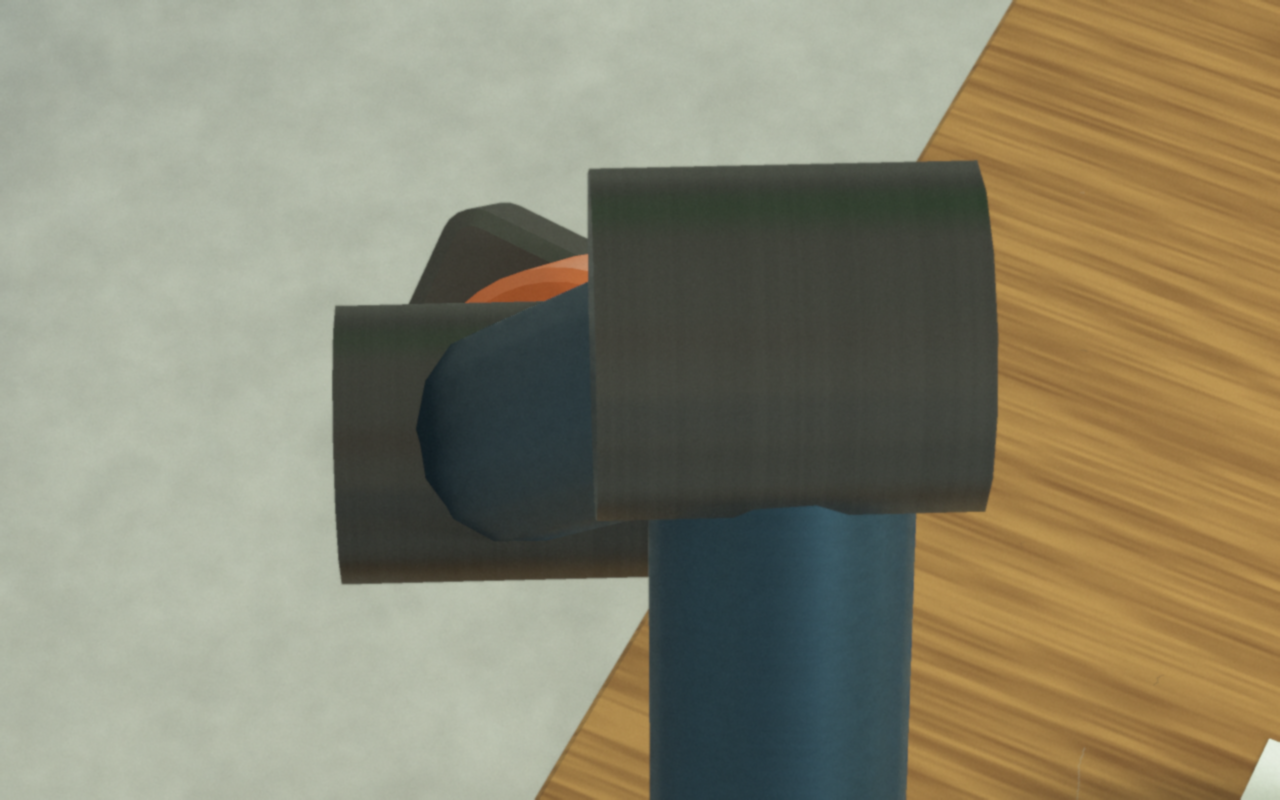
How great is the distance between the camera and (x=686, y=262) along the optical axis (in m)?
0.602

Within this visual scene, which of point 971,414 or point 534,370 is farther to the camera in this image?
point 534,370

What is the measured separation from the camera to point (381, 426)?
30.06 inches

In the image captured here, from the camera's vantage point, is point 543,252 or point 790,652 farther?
point 543,252

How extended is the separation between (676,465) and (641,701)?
1.690 ft

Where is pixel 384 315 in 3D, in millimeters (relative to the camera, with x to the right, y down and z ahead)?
(-51, -17, 780)

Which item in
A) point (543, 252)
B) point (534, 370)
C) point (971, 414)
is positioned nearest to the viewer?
point (971, 414)

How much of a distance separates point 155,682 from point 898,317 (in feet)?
5.567

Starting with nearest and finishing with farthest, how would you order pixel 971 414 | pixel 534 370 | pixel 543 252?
pixel 971 414 < pixel 534 370 < pixel 543 252

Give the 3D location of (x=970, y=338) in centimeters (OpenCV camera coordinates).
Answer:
(5.1, -0.9, 60.0)

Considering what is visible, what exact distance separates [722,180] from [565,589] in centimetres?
169.3

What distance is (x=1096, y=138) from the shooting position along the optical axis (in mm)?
1257

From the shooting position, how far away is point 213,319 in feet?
7.977

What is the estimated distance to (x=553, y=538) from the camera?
76.6 cm

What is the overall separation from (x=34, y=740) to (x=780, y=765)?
1.636 metres

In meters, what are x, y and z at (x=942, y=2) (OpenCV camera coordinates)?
(0.202, -0.266, 2.612)

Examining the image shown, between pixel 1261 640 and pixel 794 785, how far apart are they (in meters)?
0.510

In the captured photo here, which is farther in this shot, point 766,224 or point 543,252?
point 543,252

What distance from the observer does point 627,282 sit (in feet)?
1.971

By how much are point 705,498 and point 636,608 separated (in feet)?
5.521

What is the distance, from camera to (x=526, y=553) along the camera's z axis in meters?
0.774

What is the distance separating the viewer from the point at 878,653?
2.100ft

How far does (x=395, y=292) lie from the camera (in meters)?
2.446
